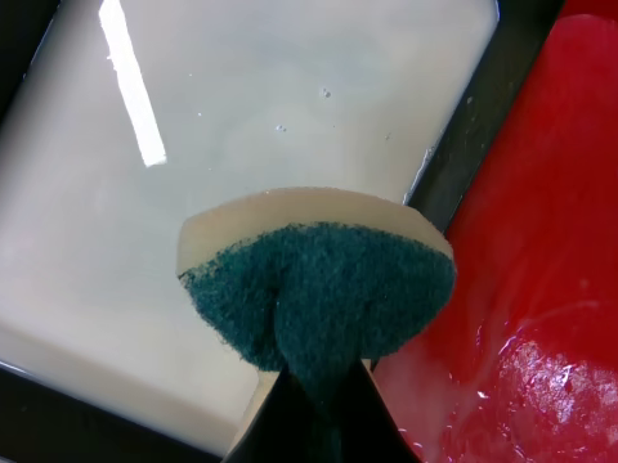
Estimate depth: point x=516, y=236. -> 20.1 centimetres.
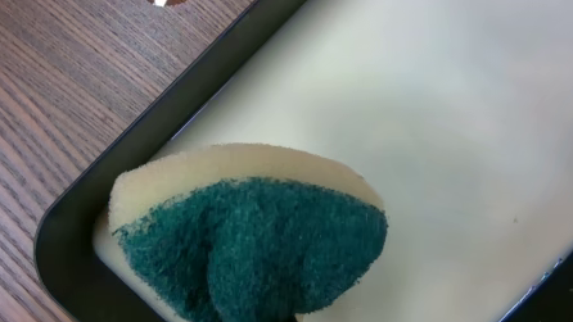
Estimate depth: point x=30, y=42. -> 18.0 centimetres.
